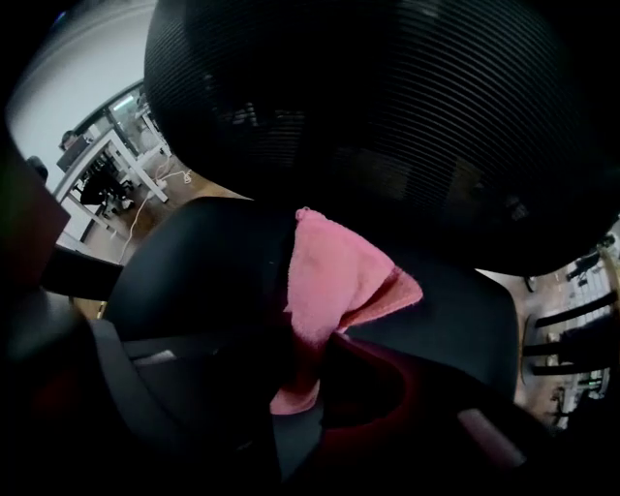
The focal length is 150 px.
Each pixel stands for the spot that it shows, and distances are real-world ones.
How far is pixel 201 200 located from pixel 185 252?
0.08 meters

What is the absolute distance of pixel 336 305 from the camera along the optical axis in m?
0.10

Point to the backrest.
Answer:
[387, 116]

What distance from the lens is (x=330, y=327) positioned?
0.09m

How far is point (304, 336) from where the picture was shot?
91mm

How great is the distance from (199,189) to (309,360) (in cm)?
126.3

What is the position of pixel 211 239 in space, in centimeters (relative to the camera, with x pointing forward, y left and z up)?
(13.1, 10.0, 0.5)

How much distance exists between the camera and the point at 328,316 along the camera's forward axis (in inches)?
3.71

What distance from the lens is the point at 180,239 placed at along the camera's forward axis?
13.1 centimetres

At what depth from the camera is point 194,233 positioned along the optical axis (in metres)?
0.14

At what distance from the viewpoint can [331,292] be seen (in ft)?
0.32

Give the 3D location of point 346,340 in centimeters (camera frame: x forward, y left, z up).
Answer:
(7.6, -2.1, -5.6)

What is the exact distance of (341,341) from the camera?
78mm

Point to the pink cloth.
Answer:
(333, 281)
